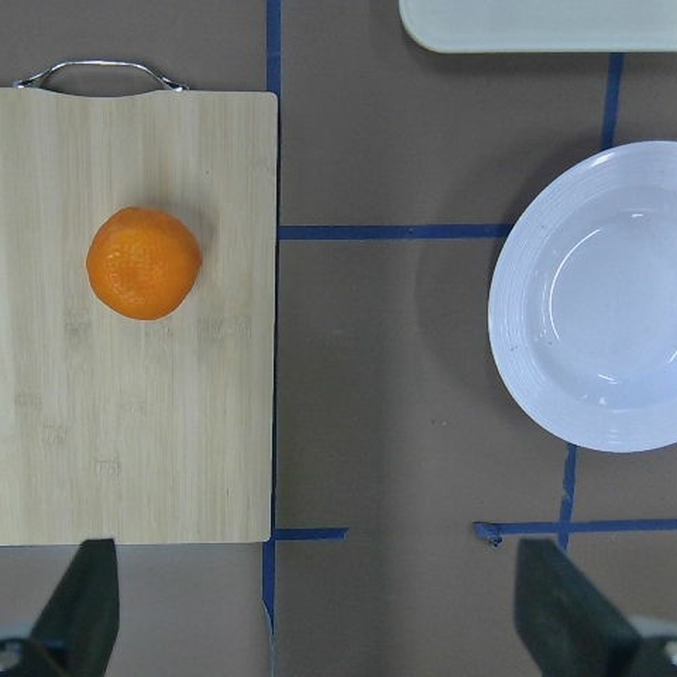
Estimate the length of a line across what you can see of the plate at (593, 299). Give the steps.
Physical size ~ 20.9 cm
Edges: (593, 157), (593, 447)
Size in the image = 447 - 157 = 290 px
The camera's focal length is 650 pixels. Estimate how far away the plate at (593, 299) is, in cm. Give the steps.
Distance from the camera = focal length * physical size / size in the image = 650 * 20.9 / 290 = 46.8 cm
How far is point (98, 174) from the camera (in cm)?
45.2
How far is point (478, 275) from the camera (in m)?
0.487
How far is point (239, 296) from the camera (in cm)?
47.3
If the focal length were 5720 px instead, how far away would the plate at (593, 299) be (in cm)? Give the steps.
Distance from the camera = focal length * physical size / size in the image = 5720 * 20.9 / 290 = 412.2 cm
